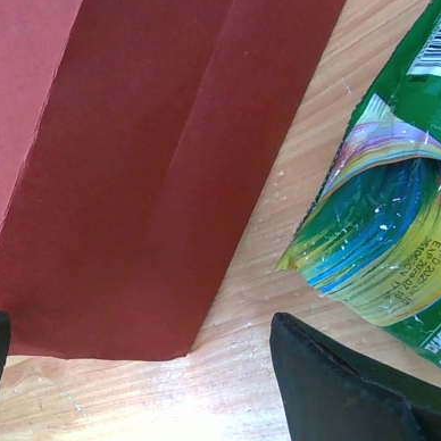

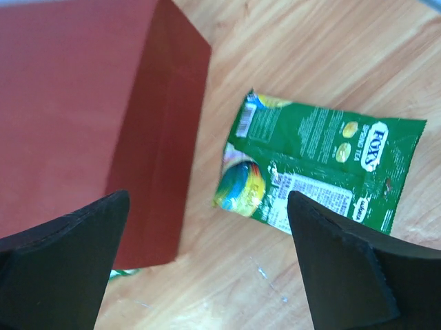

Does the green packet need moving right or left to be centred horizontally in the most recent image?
left
